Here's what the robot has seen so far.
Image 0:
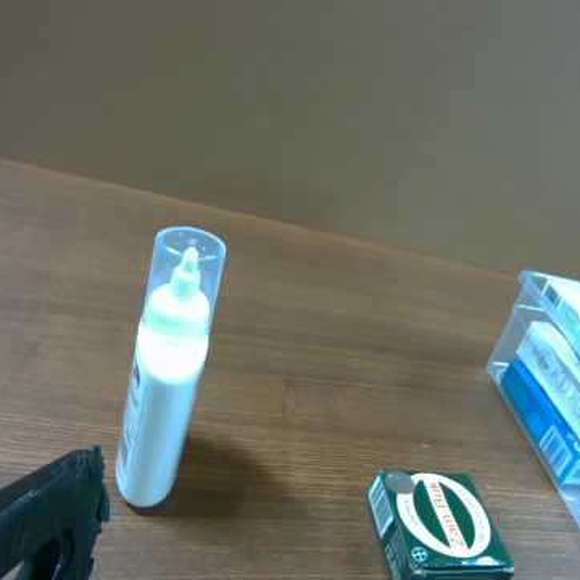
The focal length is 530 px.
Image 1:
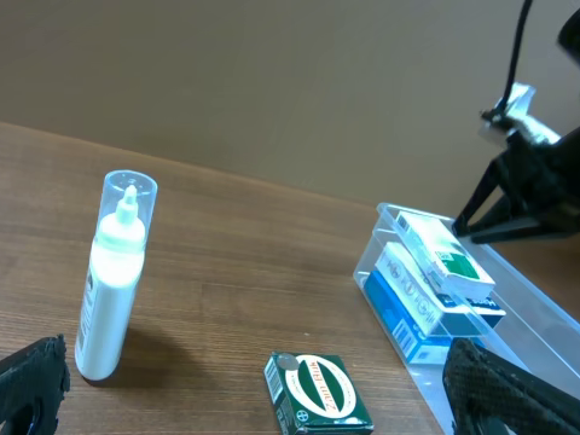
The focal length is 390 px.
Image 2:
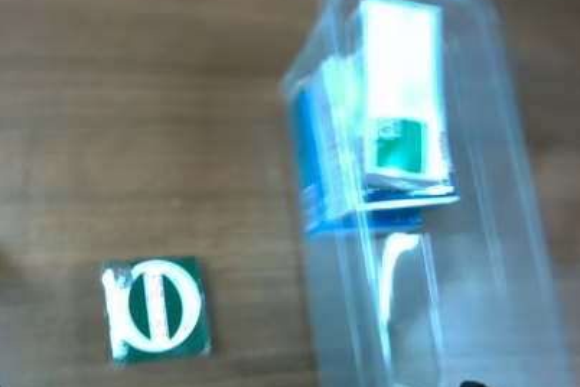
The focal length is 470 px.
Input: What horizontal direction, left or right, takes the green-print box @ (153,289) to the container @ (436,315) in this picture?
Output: right
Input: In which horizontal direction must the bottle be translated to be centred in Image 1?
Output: right
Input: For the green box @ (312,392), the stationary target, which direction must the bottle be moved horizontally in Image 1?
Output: right
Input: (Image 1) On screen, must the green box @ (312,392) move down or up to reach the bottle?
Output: up
